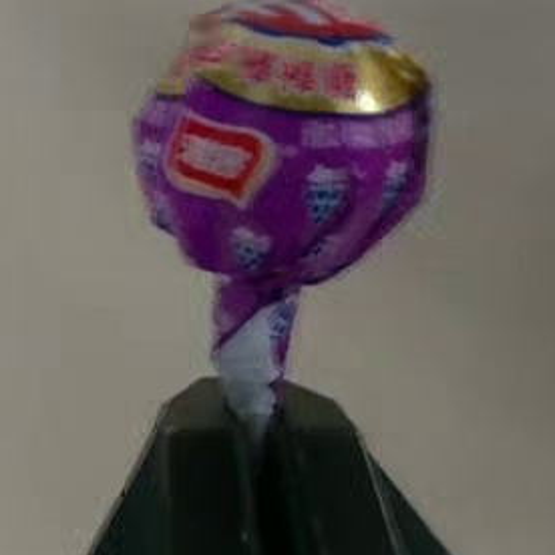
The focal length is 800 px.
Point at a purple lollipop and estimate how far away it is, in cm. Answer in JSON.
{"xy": [284, 125], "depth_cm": 7.4}
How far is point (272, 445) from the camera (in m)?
0.08
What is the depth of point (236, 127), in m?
0.07
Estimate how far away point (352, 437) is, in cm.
7.8
